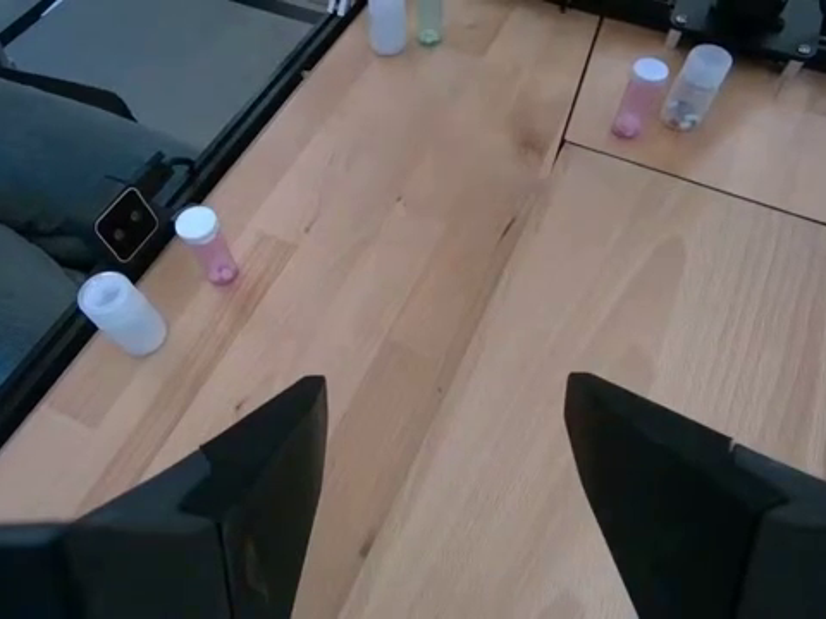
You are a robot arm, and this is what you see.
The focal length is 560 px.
Between the claim that the round whitish cap seen at (197, 220) is further left than the small bottle seen at (649, 76) and the claim that the small bottle seen at (649, 76) is further left than the round whitish cap seen at (197, 220), which is mistaken, the first claim or the second claim? -> the second claim
If the box drawn around the round whitish cap seen at (197, 220) is expanded until it covers the small bottle seen at (649, 76) too, which vertical edge of the box stays where it was, the right or left one? -> left
